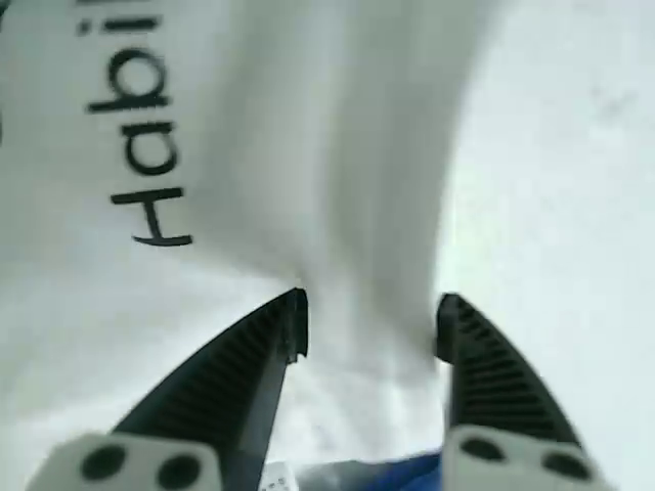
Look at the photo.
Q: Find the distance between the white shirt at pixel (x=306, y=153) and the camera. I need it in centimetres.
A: 16.0 cm
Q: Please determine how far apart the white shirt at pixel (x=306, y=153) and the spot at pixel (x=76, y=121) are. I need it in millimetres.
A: 72 mm
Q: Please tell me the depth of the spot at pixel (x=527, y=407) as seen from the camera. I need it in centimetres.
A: 8.8 cm
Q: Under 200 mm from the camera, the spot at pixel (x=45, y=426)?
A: yes
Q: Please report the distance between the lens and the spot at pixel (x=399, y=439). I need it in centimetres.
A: 20.4 cm
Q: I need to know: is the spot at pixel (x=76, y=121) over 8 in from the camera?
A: no
